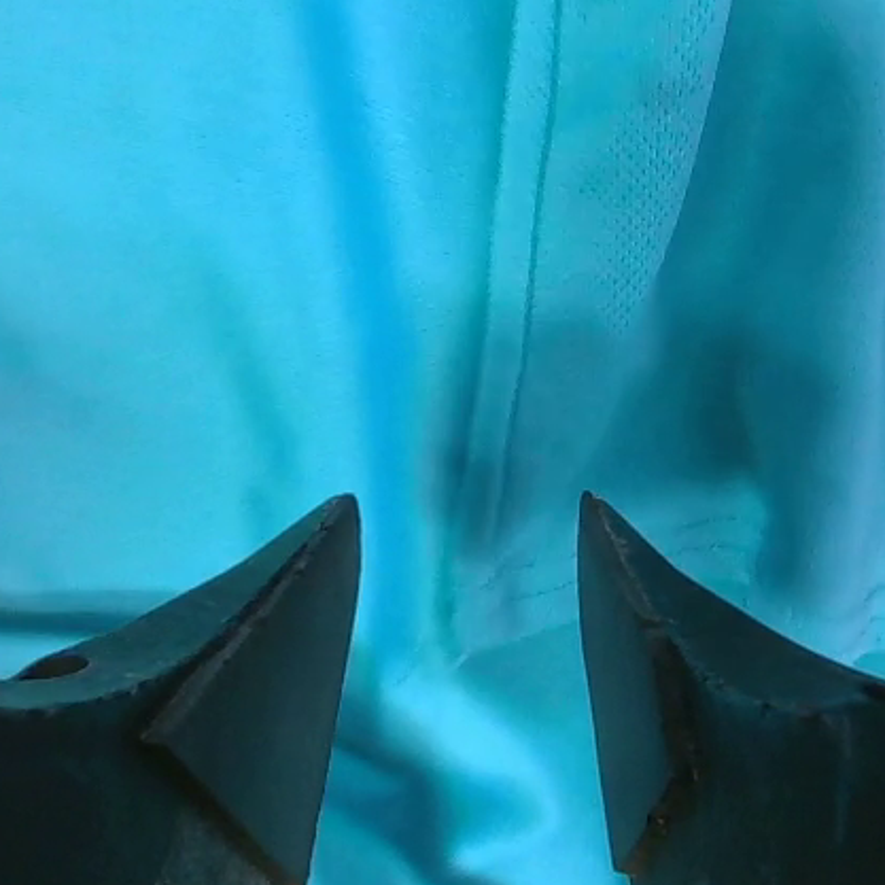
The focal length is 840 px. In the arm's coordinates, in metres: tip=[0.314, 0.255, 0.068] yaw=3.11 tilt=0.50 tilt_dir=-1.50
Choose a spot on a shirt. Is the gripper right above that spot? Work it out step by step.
Shirt: pixel (531, 293)
Where the gripper would land: (484, 428)
Error right in the image ≈ 0.011 m
Error up in the image ≈ 0.031 m
Image right, in the arm's axes = (cos(yaw), sin(yaw)) = (cos(3.11), sin(3.11)) = (-1.000, 0.032)
Image up, in the arm's axes = (-sin(yaw), cos(yaw)) = (-0.032, -1.000)
Move = error right · image right + error up · image up = 0.011 · (-1.000, 0.032) + 0.031 · (-0.032, -1.000) = (-0.012, -0.031) m
Goal = tip + move = (0.314, 0.255) + (-0.012, -0.031) = (0.302, 0.224) m
Length of the move = √((-0.012)² + (-0.031)²) = 0.033 m
Lined up (within 0.02 m)? 0.033 ≥ 0.02, so no
